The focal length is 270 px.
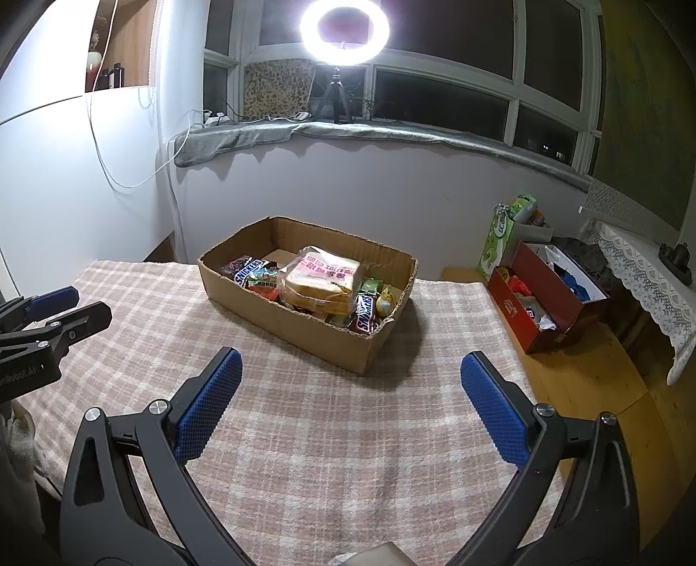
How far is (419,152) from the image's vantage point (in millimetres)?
687

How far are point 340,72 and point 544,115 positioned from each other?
1.31 metres

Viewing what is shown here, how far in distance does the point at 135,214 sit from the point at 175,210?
19.1 centimetres

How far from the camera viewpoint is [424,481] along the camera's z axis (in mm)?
171

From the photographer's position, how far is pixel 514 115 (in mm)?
1188

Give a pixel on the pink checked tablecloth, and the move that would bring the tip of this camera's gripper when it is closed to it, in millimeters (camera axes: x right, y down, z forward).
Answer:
(330, 435), offset (-18, 106, 79)

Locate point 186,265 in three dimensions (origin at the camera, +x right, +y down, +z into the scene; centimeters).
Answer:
(-28.9, -1.7, 41.3)

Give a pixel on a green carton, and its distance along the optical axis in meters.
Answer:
(504, 240), 0.742 meters

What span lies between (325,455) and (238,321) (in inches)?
7.85

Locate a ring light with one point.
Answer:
(343, 31)

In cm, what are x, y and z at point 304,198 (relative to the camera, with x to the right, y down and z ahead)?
(-13.2, -22.6, 76.1)

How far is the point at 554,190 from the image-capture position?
0.72 metres

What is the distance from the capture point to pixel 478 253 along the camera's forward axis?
88.1 centimetres

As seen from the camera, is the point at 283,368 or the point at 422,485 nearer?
the point at 422,485

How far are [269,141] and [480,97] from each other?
4.234 feet

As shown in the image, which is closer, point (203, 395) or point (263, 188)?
point (203, 395)

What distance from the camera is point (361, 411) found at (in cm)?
23.2

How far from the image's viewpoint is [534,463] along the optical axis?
0.141 feet

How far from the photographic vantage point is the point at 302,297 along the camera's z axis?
0.29 meters

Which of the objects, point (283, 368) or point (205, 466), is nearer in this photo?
point (205, 466)

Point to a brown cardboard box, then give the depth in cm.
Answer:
[300,322], 25.6 cm
